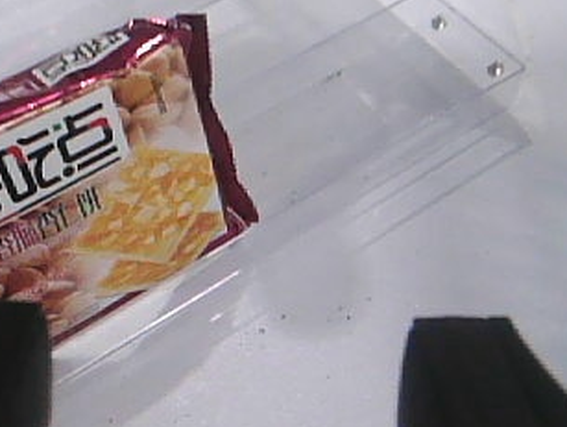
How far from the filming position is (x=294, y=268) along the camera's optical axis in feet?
1.446

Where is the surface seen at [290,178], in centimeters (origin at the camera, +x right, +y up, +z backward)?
(0.4, 1.8, -47.1)

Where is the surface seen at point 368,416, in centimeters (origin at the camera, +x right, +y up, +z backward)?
(3.6, -8.8, -40.1)

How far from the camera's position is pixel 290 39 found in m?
0.528

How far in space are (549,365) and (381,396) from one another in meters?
0.078

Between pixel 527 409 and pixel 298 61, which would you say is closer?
pixel 527 409

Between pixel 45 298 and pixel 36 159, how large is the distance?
67 millimetres

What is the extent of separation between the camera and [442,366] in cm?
10.1

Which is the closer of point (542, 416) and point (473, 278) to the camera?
point (542, 416)

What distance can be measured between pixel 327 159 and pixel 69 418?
7.30 inches

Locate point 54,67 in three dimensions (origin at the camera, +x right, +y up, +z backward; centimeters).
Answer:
(-8.8, 5.6, -34.3)

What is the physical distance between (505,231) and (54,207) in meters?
0.227

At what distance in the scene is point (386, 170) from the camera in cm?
47.6

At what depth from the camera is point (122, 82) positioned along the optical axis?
342 mm

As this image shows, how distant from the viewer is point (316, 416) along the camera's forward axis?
399 millimetres

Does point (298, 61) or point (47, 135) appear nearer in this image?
point (47, 135)

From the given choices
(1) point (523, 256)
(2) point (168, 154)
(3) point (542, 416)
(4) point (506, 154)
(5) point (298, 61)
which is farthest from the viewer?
(5) point (298, 61)

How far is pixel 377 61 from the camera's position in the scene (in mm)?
521

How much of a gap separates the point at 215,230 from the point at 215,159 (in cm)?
3.7

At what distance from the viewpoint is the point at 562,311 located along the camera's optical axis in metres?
0.435

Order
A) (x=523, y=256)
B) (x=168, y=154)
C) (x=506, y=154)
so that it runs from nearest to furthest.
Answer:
(x=168, y=154)
(x=523, y=256)
(x=506, y=154)

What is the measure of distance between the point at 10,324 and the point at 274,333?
317 millimetres

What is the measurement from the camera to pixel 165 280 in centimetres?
41.2
